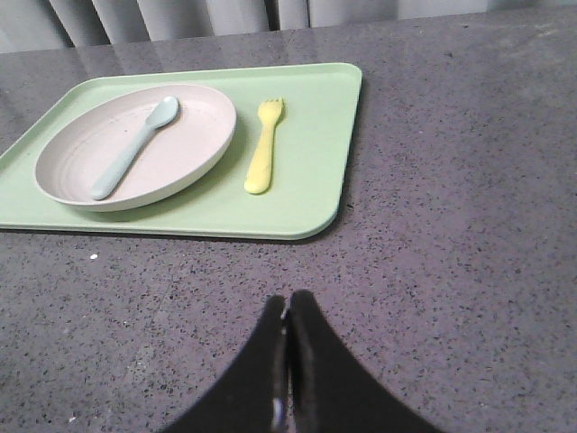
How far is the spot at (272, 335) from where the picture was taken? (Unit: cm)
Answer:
It's roughly 9.1 cm from the lens.
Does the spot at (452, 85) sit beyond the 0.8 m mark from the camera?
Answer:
no
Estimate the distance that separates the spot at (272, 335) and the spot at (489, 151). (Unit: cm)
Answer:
Looks like 33.9 cm.
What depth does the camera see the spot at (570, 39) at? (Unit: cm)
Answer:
Roughly 48.1 cm.
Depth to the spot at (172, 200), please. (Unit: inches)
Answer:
Looks like 15.5 in.
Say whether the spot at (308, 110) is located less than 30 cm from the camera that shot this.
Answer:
no
